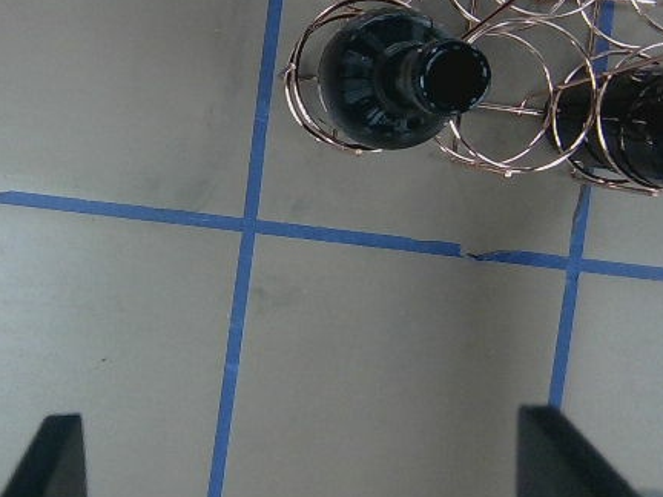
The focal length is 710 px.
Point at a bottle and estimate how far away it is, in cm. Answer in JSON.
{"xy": [395, 77], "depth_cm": 30.8}
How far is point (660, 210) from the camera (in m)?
0.517
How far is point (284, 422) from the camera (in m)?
0.517
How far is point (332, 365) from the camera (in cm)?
51.6
